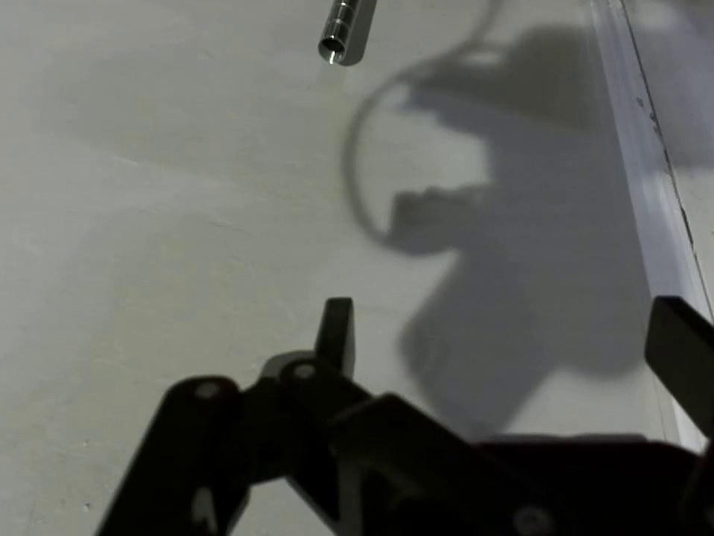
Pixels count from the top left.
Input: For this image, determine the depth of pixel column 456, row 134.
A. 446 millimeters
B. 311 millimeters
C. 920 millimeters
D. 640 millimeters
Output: A. 446 millimeters
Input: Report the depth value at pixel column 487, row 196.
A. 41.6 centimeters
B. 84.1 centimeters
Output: A. 41.6 centimeters
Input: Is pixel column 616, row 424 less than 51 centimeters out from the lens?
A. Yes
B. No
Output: A. Yes
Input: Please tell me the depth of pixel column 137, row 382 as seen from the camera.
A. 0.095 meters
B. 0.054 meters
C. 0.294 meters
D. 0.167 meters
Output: C. 0.294 meters
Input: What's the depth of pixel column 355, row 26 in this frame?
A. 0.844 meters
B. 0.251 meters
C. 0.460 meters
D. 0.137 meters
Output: C. 0.460 meters
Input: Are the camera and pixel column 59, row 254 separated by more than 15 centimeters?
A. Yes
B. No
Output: A. Yes
